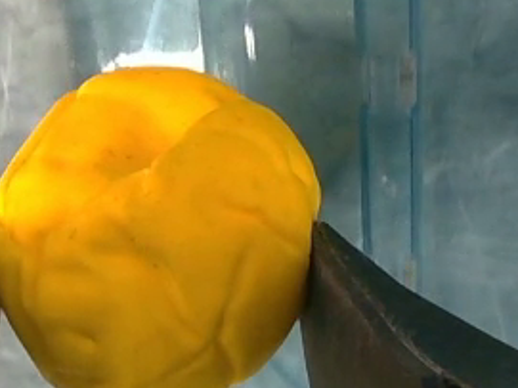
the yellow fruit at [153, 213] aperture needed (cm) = 5.7
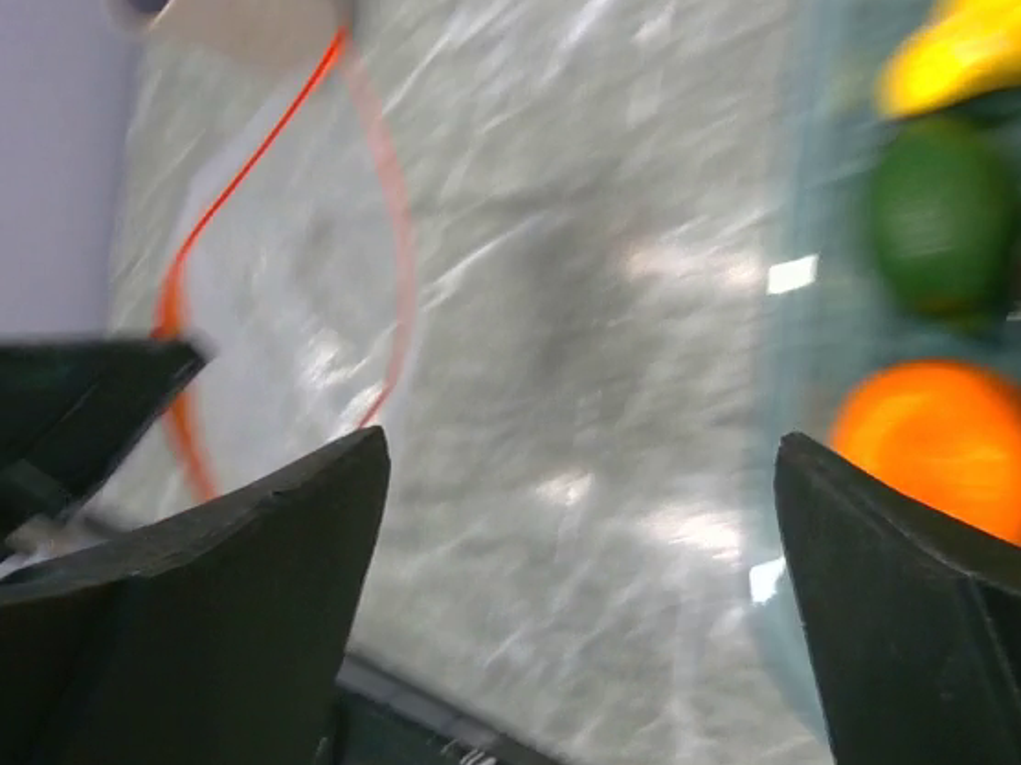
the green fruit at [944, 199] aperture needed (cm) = 5.3
